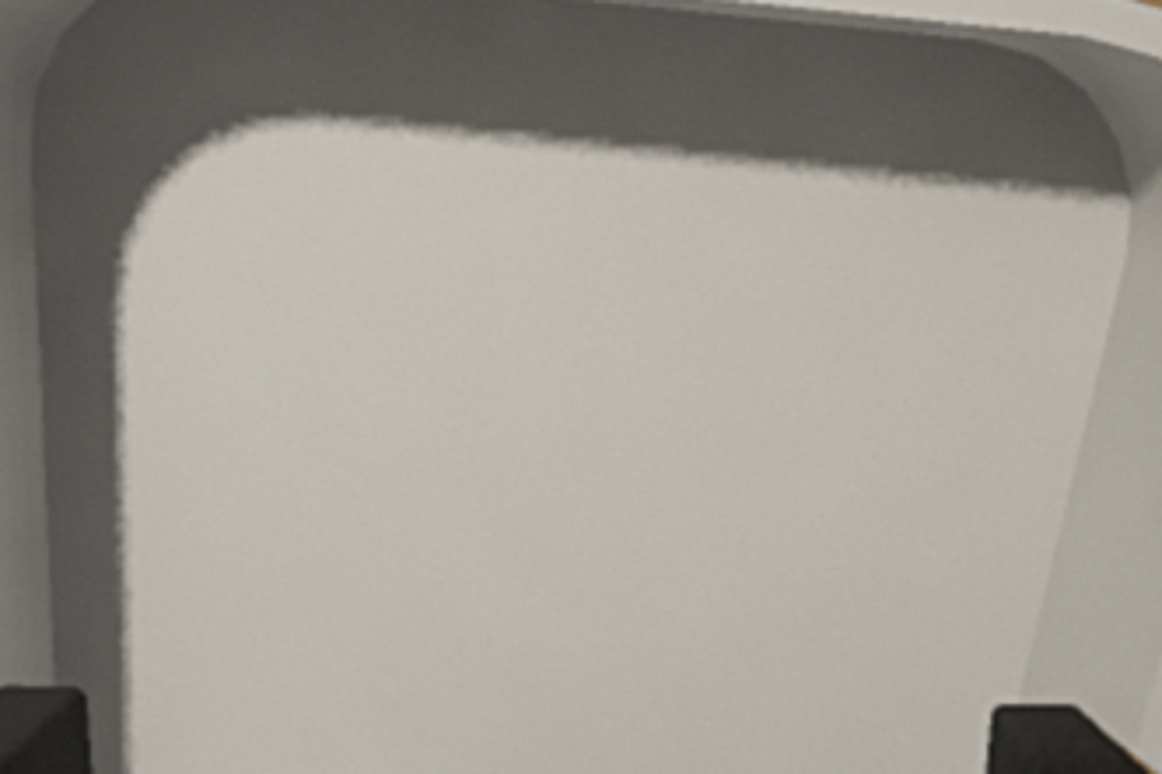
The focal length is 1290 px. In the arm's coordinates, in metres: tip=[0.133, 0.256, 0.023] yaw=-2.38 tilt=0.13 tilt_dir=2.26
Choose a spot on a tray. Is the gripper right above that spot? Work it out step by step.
Tray: pixel (547, 450)
Going straight down, the gripper lands at: (557, 483)
Gap right in the picture: about -0.002 m
Gap up in the picture: about 0.006 m
Picture right, in the arm's axes = (cos(yaw), sin(yaw)) = (cos(-2.38), sin(-2.38)) = (-0.724, -0.690)
Picture up, in the arm's axes = (-sin(yaw), cos(yaw)) = (0.690, -0.724)
Move = gap right * picture right + gap up * picture up = -0.002 * (-0.724, -0.690) + 0.006 * (0.690, -0.724) = (0.006, -0.003) m
New position = tip + move = (0.133, 0.256) + (0.006, -0.003) = (0.139, 0.253) m
Distance to move = sqrt(0.006^2 + (-0.003)^2) = 0.007 m
Lined up (within 0.02 m)? 0.007 < 0.02, so yes
